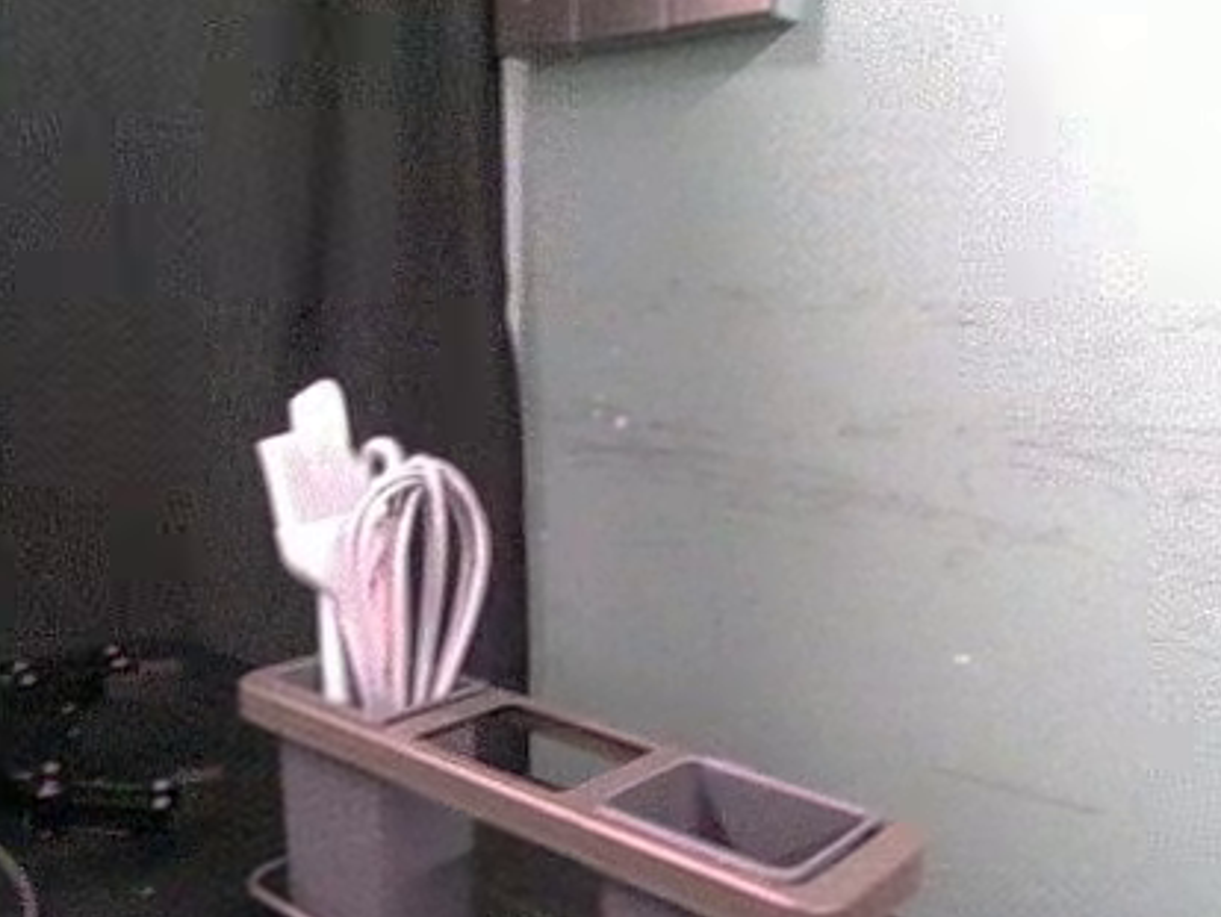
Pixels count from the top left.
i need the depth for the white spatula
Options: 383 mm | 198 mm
383 mm
